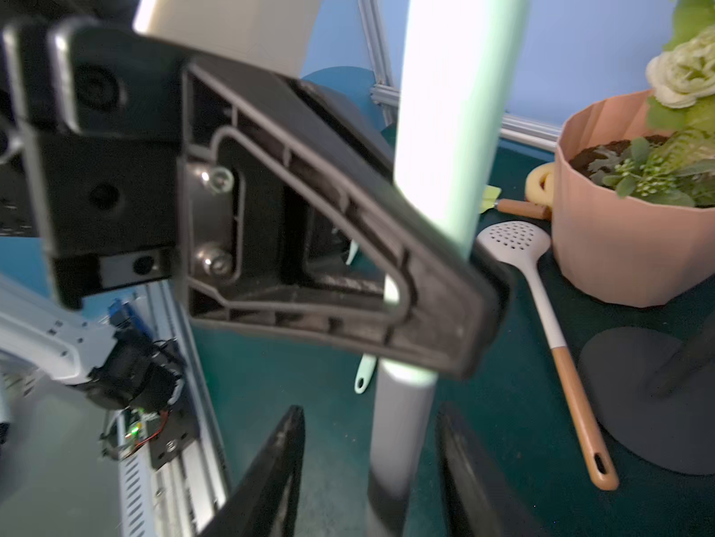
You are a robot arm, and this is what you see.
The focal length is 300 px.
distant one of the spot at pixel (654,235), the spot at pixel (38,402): The spot at pixel (38,402).
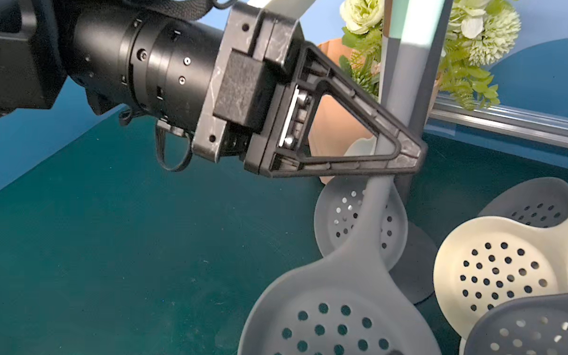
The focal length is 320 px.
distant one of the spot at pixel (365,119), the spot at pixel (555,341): The spot at pixel (555,341).
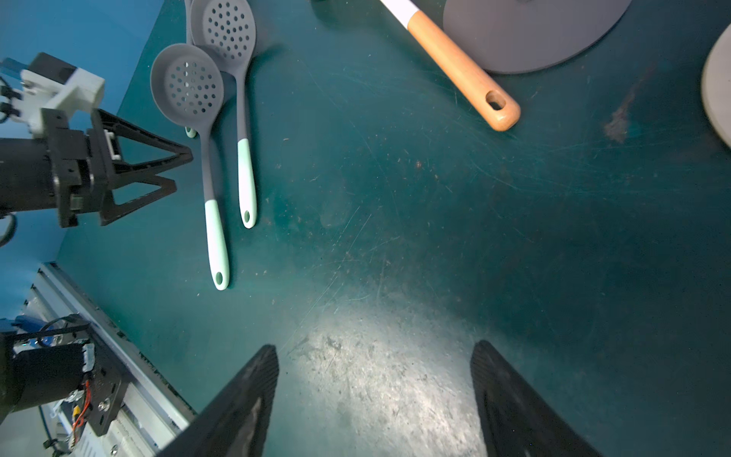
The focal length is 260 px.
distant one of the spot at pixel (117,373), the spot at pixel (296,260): The spot at pixel (117,373).
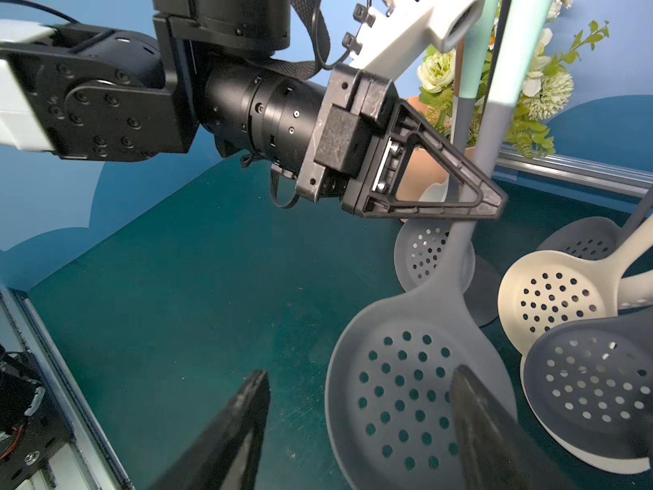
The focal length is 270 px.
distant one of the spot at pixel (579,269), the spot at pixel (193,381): The spot at pixel (193,381).
